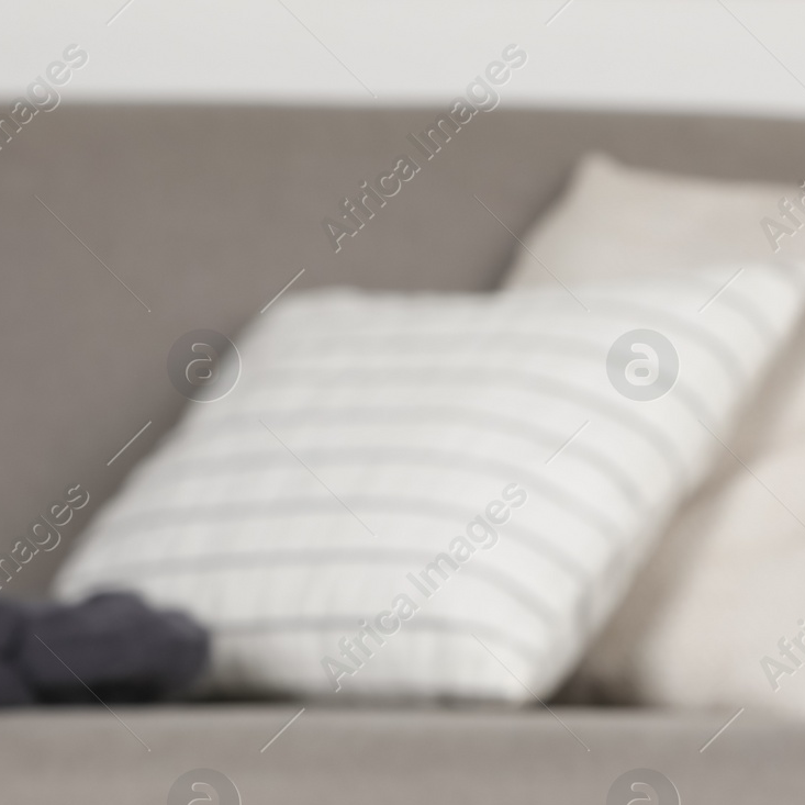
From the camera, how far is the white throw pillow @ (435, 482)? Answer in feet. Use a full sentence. The white throw pillow @ (435, 482) appears at a camera distance of 6.1 ft.
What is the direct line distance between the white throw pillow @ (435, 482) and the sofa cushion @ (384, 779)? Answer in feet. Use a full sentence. The distance separating the white throw pillow @ (435, 482) and the sofa cushion @ (384, 779) is roughly 1.2 ft.
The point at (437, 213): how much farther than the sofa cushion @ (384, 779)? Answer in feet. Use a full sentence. The distance from the camera to the point at (437, 213) minus the distance to the sofa cushion @ (384, 779) comes out to 2.5 ft.
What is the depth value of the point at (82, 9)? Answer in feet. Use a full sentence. The distance between the lens and the point at (82, 9) is 8.5 ft.
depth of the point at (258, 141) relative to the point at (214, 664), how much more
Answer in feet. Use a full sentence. The depth of the point at (258, 141) exceeds that of the point at (214, 664) by 1.6 ft.
